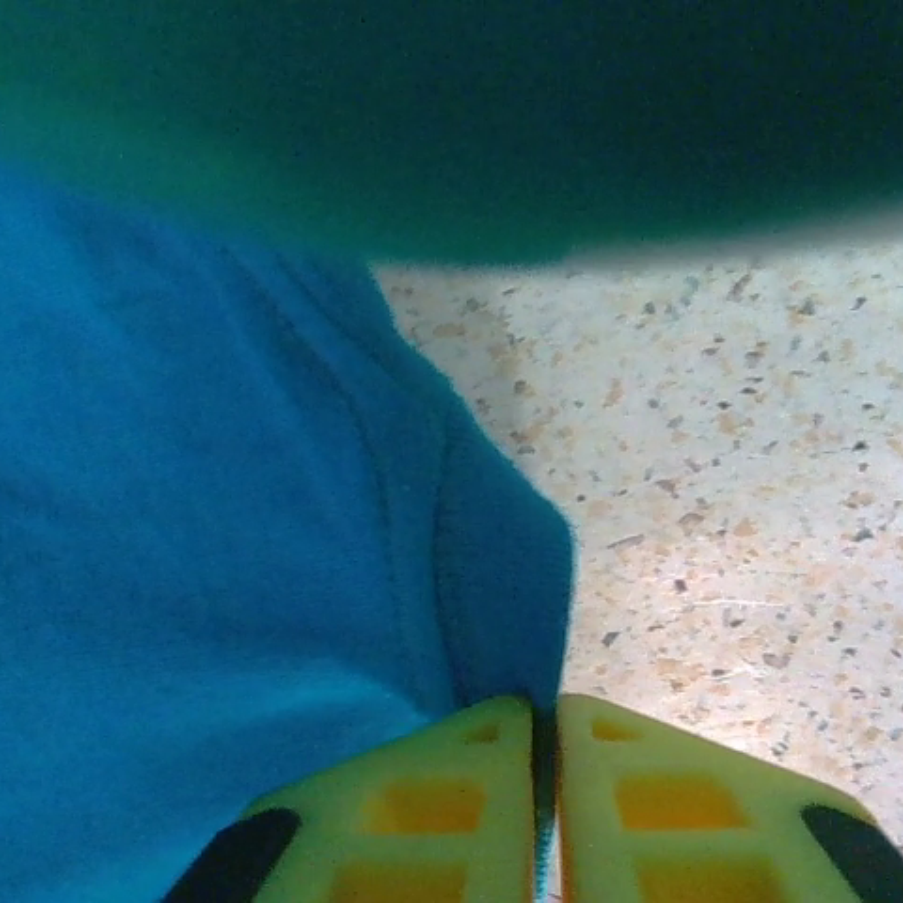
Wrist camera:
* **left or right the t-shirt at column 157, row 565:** left
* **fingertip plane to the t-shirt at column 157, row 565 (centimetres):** 3
